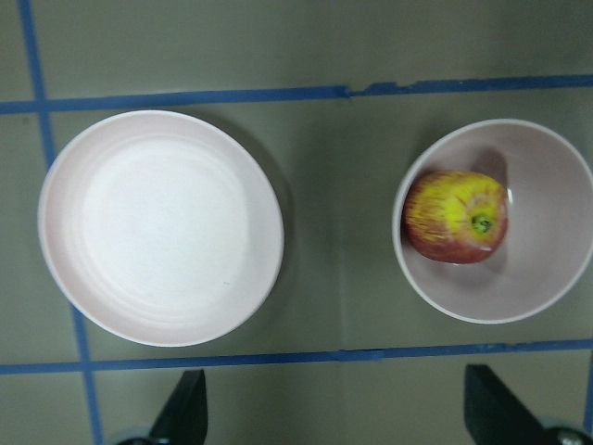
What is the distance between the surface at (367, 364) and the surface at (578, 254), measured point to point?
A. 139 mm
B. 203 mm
B
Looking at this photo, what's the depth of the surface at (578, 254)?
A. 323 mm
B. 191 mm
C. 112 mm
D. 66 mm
A
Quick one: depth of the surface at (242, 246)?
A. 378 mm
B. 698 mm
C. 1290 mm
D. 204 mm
A
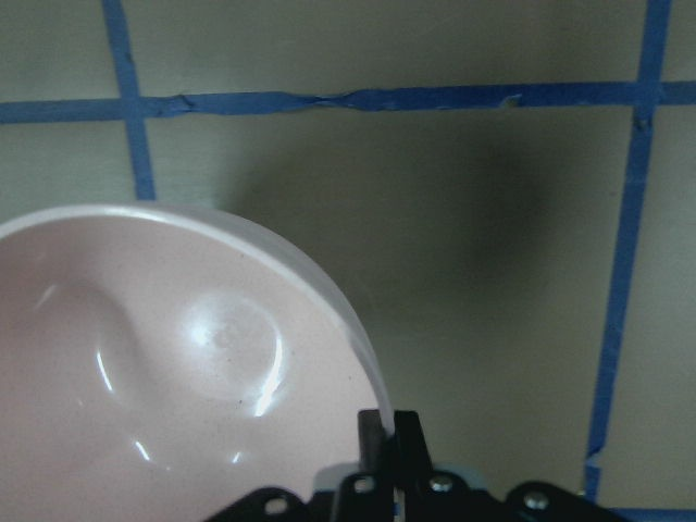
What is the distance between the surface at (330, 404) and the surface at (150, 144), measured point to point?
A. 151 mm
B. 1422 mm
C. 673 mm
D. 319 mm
A
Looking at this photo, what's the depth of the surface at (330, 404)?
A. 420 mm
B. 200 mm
B
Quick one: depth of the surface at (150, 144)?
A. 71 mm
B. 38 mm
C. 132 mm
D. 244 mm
D
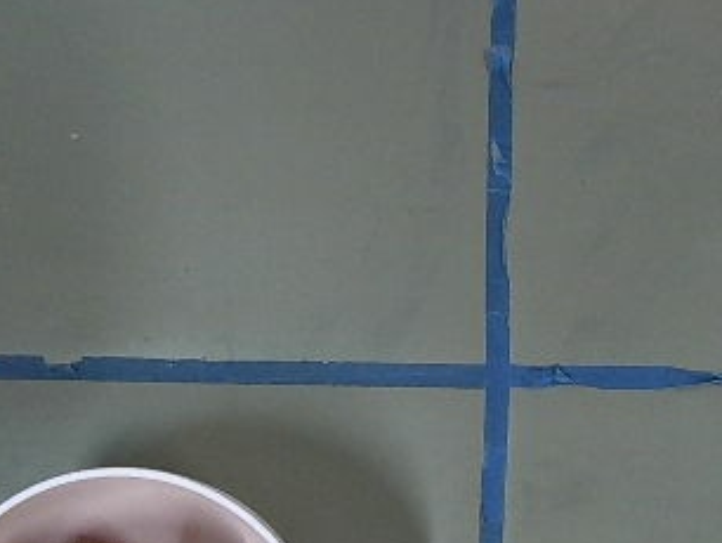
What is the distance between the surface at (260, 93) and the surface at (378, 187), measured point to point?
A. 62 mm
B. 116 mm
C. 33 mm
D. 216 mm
A
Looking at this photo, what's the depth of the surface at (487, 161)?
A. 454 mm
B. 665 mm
A
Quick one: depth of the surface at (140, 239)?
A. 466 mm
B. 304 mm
A
